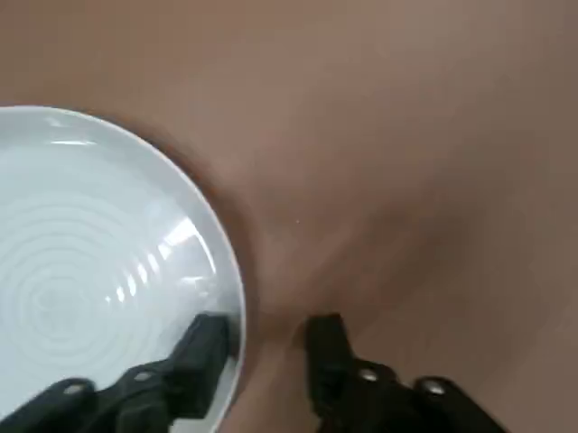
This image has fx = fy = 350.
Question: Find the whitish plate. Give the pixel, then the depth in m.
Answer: (x=99, y=270), 0.164 metres

